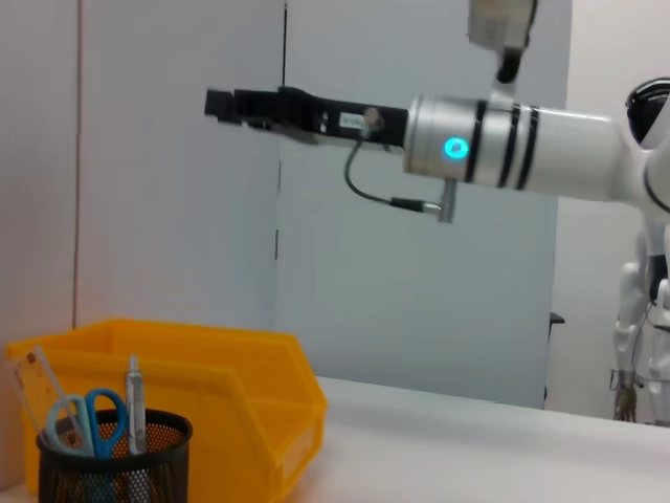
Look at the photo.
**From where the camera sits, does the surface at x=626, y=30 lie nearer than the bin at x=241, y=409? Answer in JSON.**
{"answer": false}

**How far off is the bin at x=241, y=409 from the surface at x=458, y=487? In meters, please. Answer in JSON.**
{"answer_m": 0.224}

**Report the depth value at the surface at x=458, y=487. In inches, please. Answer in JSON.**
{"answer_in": 21.5}

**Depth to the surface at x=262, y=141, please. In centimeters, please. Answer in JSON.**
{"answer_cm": 87.9}

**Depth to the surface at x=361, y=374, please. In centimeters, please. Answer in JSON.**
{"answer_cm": 93.4}

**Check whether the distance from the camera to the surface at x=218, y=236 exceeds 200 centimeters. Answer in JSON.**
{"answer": false}

